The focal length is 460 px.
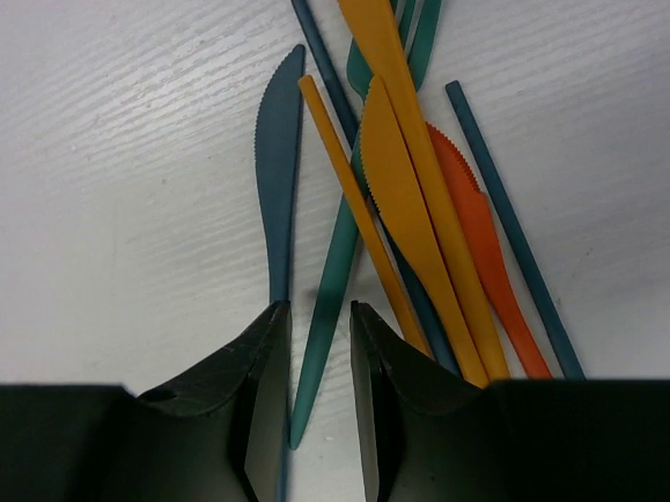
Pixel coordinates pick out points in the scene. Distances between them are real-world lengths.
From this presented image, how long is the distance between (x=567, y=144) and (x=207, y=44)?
0.368 ft

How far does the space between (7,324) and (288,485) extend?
0.431ft

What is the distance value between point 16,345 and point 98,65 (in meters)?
0.12

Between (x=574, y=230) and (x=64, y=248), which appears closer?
(x=574, y=230)

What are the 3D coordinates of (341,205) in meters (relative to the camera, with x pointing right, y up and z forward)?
(0.002, 0.014, 0.145)

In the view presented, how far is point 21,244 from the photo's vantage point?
16.8cm

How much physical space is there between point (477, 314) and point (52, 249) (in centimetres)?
15.4

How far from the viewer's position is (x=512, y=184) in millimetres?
140

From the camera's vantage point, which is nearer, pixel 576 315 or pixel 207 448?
pixel 207 448

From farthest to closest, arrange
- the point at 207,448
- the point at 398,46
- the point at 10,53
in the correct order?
the point at 10,53, the point at 398,46, the point at 207,448

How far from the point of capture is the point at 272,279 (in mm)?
158

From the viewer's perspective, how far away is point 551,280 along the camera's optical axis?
0.481 ft

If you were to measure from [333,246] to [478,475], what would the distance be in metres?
0.11

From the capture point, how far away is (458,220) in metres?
0.14

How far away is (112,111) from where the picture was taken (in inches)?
5.84

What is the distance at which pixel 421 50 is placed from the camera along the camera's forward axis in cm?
13.0

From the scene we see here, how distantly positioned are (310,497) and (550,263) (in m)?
0.13

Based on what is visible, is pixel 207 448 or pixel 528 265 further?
pixel 528 265

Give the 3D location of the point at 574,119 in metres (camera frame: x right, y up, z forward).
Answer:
(0.069, 0.038, 0.132)

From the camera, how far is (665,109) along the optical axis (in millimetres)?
129

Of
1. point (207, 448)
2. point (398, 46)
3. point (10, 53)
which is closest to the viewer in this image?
point (207, 448)

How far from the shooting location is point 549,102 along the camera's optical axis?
5.19 inches

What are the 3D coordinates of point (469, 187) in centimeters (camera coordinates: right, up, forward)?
(4.1, 1.9, 13.9)
